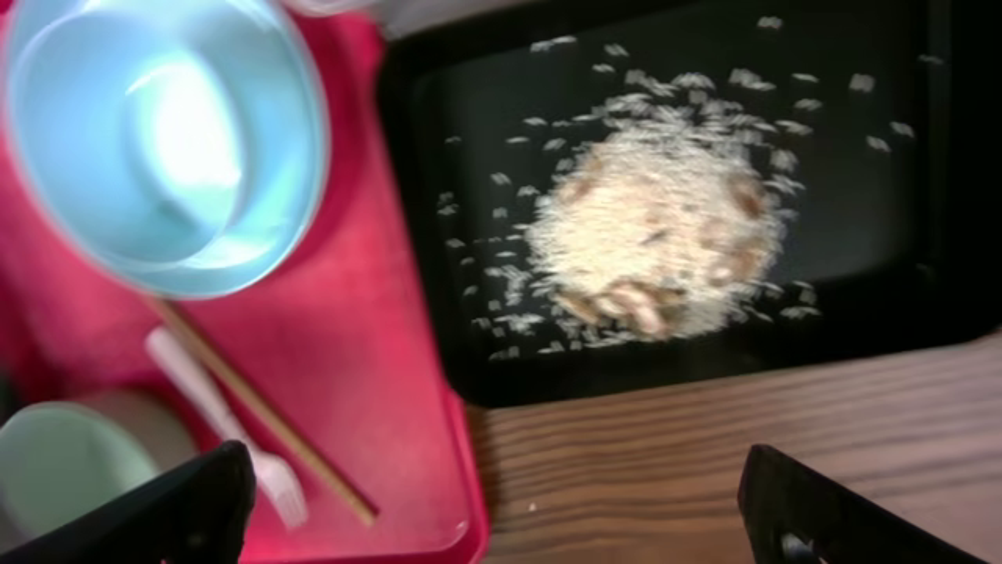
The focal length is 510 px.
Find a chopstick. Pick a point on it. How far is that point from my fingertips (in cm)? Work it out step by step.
Where the fingertips would meet: at (495, 467), depth ≈ 9.5 cm
Chopstick: at (179, 323), depth ≈ 31.8 cm
Ahead = object depth - fingertip depth = 31.8 - 9.5 = 22.3 cm
Right of the fingertips ≈ -20.0 cm
Down from the fingertips ≈ -0.8 cm
Straight-line distance = sqrt(ahead^2 + right^2 + down^2) = sqrt(22.3^2 + (-20.0)^2 + (-0.8)^2) = 30.0 cm
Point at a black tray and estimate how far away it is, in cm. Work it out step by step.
Pixel: (888, 232)
Edges: (407, 222), (948, 144)
Size in pixels = sqrt((948 - 407)^2 + (222 - 144)^2) = 547 px
Actual size ≈ 26.3 cm
Distance = focal length * actual size / size in pixels = 510 * 26.3 / 547 = 24.5 cm
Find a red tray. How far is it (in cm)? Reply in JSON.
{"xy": [321, 331], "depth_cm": 31.2}
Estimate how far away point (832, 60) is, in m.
0.24
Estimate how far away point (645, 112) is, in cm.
25.4
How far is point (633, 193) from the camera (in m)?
0.26
